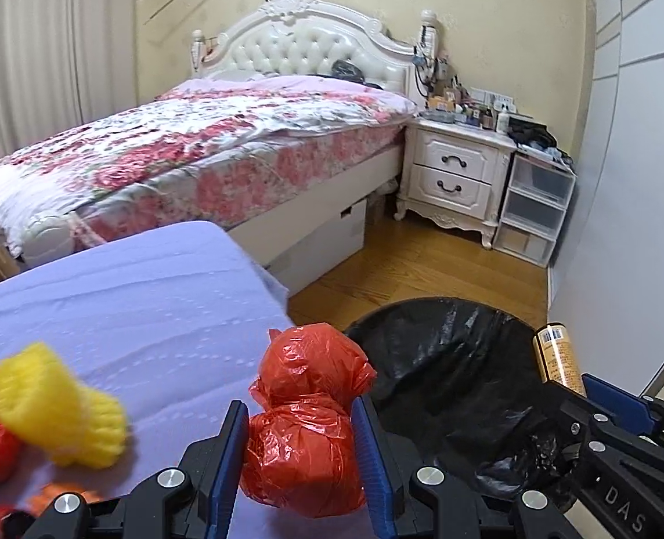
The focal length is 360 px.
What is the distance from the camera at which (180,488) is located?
61mm

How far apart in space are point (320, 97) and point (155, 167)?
1.054 m

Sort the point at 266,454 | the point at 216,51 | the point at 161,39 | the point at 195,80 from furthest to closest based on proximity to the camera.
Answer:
the point at 161,39 > the point at 216,51 > the point at 195,80 > the point at 266,454

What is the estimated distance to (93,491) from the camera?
119 millimetres

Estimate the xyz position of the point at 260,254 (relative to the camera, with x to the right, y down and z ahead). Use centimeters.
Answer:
(-19.7, -4.2, 98.3)

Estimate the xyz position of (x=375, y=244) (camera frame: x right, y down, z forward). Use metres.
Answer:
(0.199, -0.116, 1.632)

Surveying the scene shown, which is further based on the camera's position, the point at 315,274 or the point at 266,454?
the point at 315,274

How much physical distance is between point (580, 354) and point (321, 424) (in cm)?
89.2

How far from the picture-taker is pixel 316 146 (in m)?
1.036

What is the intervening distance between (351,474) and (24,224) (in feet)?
1.962

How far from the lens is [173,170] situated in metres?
0.639

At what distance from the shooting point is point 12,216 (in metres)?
0.434

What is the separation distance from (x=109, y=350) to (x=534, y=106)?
211.8 cm

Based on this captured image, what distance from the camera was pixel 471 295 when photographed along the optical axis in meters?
1.356

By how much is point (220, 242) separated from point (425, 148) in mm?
1514

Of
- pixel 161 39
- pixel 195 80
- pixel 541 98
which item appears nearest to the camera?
pixel 541 98

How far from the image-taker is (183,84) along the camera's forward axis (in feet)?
6.900

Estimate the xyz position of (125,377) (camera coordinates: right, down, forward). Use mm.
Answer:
(-125, 63, 183)

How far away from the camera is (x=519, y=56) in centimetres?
149.6

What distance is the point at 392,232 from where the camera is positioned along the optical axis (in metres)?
1.746

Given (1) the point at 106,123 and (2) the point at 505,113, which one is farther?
(2) the point at 505,113

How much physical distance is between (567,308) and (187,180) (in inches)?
45.37
